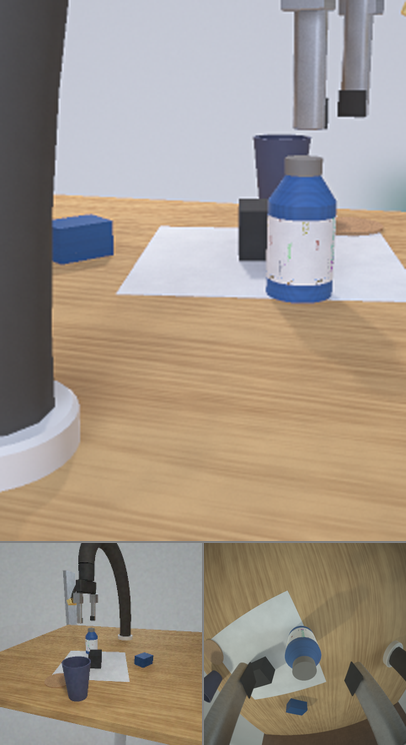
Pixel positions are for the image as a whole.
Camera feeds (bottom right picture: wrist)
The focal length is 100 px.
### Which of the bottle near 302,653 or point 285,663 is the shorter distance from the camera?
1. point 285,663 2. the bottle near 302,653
2. the bottle near 302,653

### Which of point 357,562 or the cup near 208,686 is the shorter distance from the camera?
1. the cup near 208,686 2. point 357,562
2. point 357,562

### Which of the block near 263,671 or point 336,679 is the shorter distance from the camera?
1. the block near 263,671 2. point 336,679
1. the block near 263,671

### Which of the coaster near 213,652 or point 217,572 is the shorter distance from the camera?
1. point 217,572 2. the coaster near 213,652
1. point 217,572

